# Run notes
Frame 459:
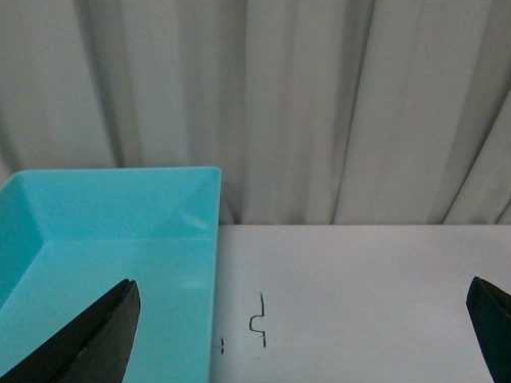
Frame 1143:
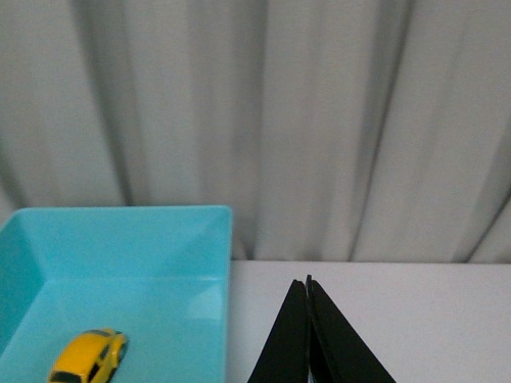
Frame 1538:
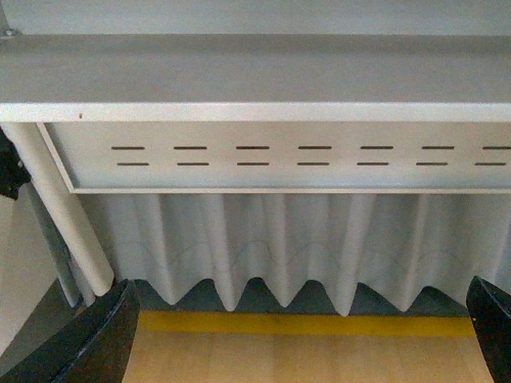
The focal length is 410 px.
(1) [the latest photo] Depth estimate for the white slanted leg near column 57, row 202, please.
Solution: about 561 millimeters
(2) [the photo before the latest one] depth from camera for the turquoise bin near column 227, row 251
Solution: about 405 millimeters
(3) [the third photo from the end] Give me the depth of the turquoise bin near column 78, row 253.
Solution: about 505 millimeters
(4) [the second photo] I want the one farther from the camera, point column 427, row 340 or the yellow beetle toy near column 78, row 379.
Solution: point column 427, row 340
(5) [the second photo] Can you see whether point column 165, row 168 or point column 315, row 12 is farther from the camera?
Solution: point column 165, row 168
